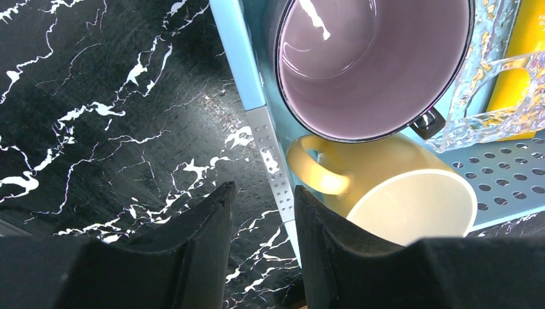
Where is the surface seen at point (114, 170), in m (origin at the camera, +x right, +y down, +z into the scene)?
(-0.130, 0.012, 0.233)

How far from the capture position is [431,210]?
0.156 m

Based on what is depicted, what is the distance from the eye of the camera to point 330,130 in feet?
0.468

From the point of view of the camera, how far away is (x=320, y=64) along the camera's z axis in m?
0.207

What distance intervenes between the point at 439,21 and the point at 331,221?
0.109 meters

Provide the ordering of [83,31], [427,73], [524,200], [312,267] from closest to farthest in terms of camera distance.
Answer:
1. [312,267]
2. [427,73]
3. [83,31]
4. [524,200]

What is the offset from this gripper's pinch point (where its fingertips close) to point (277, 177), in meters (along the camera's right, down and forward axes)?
(0.008, -0.006, 0.006)

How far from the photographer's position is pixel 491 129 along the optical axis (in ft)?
0.527

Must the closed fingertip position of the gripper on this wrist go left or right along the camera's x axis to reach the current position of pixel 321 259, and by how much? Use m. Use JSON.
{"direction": "right", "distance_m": 0.017}

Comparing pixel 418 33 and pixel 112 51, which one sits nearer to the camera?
pixel 418 33

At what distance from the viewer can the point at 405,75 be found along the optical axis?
152mm

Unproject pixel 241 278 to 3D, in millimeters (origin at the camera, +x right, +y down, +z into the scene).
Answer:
(-30, 144, 331)

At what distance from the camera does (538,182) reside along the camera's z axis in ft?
0.707

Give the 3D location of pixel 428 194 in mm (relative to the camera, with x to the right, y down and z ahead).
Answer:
(87, 20, 149)

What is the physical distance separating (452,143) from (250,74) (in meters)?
0.127

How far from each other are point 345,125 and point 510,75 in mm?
168

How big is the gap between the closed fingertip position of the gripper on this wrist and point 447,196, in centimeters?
10.1

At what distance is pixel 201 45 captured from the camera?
0.192 meters

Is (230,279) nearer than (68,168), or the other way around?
(68,168)

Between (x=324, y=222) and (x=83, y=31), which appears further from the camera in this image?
(x=83, y=31)

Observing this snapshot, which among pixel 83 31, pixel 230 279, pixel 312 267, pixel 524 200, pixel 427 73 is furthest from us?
pixel 230 279

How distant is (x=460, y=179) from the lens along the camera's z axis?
14.5cm

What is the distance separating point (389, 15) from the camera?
0.173m

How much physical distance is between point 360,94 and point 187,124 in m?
0.132

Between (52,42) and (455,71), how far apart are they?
0.775ft

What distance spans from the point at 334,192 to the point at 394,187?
0.031 m

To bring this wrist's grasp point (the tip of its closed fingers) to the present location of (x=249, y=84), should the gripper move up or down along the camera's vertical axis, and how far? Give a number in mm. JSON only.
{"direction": "up", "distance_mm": 51}
